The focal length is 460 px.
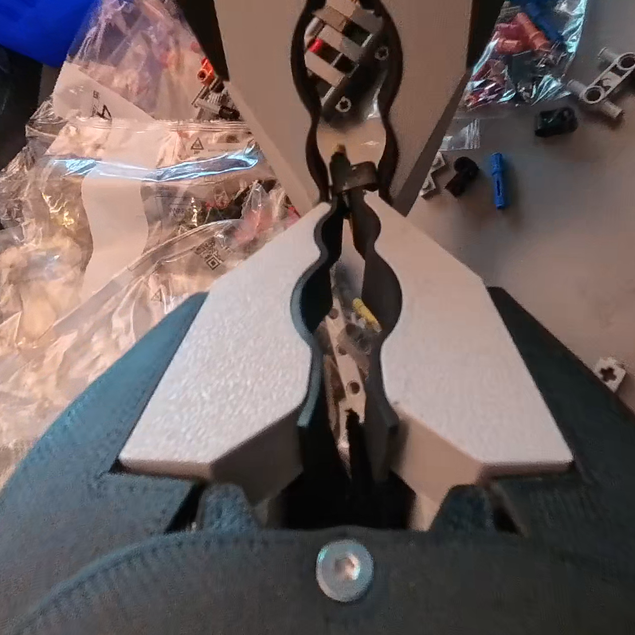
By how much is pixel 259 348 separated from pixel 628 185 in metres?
0.152

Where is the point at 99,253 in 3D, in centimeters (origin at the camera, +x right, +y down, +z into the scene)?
(-13.0, -4.2, 28.5)

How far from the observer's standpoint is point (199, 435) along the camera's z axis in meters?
0.072

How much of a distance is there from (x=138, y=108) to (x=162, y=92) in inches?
0.89

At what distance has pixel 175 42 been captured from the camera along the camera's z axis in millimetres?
291

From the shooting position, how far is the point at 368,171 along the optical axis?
0.464ft

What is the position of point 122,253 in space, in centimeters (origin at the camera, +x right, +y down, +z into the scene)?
(-11.4, -4.1, 27.7)

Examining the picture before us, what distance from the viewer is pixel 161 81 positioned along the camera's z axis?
311mm

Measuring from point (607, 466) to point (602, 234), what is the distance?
0.126 metres

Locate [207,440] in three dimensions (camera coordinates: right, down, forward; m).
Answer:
(-0.015, 0.016, 0.071)

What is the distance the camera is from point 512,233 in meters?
0.178

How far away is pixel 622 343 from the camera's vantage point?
15.4 cm

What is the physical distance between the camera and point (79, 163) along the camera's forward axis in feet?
0.924

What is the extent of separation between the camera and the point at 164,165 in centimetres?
26.8

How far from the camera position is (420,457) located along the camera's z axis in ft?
0.232
